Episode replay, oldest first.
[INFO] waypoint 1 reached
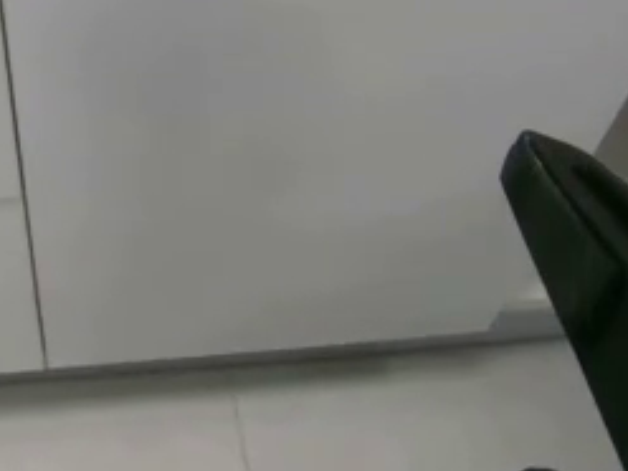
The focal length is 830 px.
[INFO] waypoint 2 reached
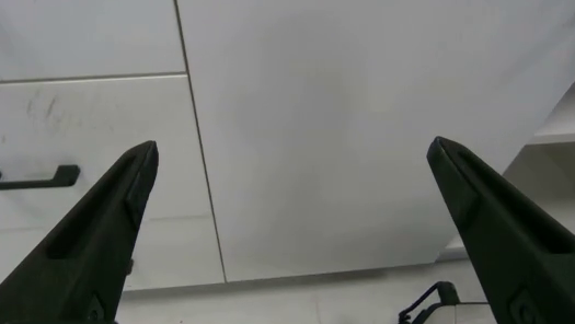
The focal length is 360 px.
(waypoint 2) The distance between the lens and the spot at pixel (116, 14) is 27.0 centimeters.
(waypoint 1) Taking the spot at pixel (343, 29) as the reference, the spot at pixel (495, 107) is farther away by 7.9 centimeters.
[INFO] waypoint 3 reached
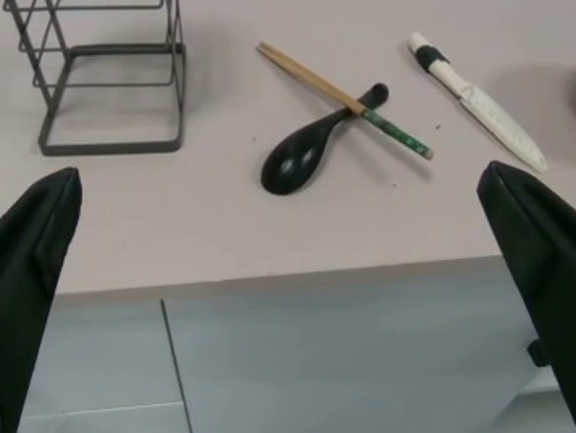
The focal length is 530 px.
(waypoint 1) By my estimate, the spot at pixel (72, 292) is 58.7 centimeters from the camera.
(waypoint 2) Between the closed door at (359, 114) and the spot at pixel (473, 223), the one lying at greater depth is the closed door at (359, 114).
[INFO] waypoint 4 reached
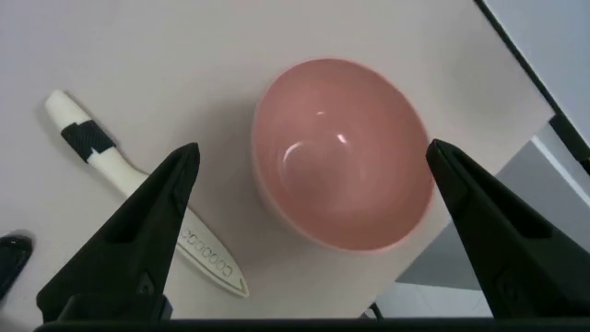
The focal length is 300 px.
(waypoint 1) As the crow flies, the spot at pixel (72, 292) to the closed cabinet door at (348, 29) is 27.5 centimeters.
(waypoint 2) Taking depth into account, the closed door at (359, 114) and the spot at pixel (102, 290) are 32.6 centimeters apart.
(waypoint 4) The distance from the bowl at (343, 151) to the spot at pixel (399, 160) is 5.3 centimeters.
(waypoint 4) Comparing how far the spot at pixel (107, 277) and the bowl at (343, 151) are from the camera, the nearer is the spot at pixel (107, 277).
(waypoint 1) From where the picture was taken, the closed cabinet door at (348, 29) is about 47.1 centimeters away.
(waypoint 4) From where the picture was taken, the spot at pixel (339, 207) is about 26.9 centimeters away.
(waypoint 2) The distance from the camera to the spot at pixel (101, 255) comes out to 8.0 centimeters.
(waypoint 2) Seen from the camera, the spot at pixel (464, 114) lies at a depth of 39.6 centimeters.
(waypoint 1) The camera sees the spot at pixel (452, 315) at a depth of 72.6 centimeters.
